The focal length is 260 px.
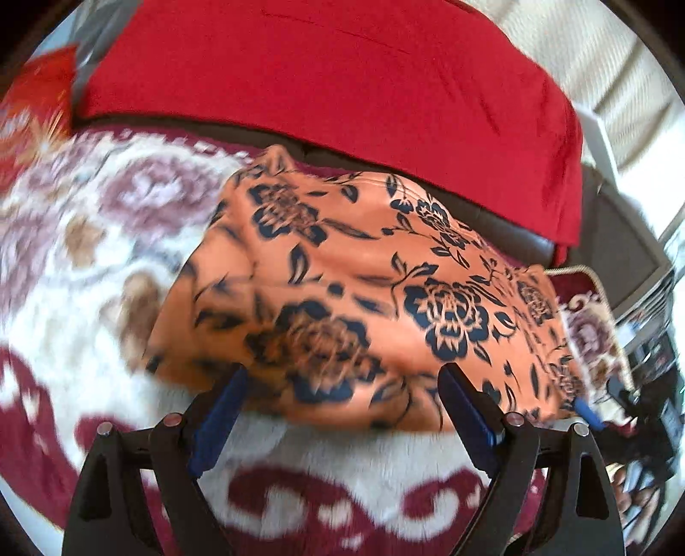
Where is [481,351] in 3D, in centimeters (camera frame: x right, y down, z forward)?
(10.6, 4.3, 17.5)

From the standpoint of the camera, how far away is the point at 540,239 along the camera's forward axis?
1.577 ft

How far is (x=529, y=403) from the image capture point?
0.17 meters

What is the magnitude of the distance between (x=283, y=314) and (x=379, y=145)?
0.35 m

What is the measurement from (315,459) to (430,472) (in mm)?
82

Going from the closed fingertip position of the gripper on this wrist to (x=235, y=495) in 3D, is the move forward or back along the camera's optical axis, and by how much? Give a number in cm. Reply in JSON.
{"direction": "back", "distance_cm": 2.6}

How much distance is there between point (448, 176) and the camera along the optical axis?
401 millimetres

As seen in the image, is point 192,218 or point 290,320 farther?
point 192,218

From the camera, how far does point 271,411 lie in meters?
0.12

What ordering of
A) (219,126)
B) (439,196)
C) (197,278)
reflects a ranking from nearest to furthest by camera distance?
(197,278)
(219,126)
(439,196)

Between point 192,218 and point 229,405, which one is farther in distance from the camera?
point 192,218

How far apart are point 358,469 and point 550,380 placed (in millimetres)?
218

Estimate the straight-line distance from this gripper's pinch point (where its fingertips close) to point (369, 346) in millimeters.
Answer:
27

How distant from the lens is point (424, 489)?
134mm

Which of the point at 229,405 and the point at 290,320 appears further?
the point at 290,320

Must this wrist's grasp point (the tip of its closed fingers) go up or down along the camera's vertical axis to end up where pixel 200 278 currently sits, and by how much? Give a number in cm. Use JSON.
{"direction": "up", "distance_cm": 4.4}

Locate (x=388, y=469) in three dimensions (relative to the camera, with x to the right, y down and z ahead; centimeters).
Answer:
(3.1, 11.2, 14.0)

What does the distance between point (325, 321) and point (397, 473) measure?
11.1 centimetres

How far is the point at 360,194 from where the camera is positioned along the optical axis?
0.25 meters

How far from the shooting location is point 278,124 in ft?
1.10

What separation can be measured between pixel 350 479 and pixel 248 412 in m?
0.07

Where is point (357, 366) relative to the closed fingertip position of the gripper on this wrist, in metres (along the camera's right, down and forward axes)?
(0.009, 0.004, 0.009)

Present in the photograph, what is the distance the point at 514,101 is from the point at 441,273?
0.51 metres

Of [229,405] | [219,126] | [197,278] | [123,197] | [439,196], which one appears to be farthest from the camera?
[439,196]

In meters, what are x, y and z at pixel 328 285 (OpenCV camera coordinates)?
(-0.008, -0.005, 0.172)

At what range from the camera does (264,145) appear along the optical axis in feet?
1.14

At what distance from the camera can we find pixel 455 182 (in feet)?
1.33
